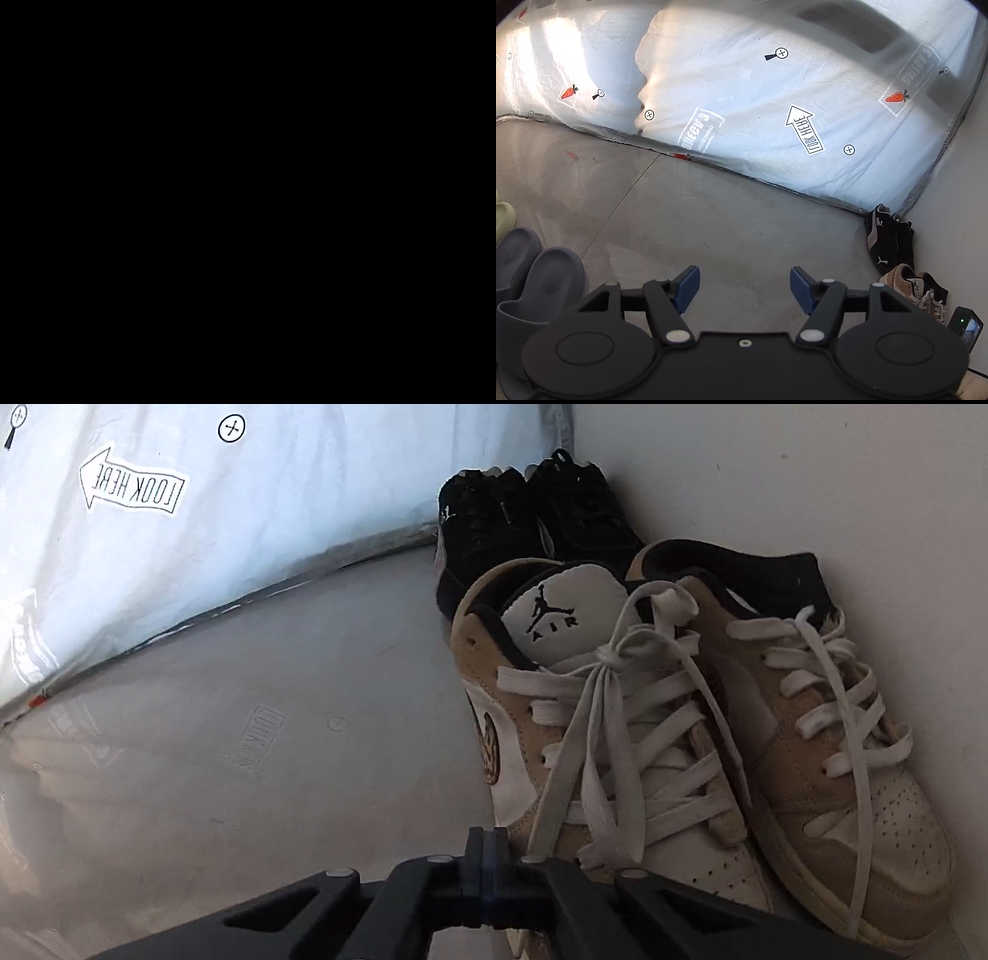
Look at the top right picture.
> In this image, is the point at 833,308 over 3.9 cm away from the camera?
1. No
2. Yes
2.
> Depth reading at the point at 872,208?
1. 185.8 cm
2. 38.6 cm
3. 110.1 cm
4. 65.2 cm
4.
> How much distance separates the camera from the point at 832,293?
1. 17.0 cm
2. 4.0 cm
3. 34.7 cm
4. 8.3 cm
4.
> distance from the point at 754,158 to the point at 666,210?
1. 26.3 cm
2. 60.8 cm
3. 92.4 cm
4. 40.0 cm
1.
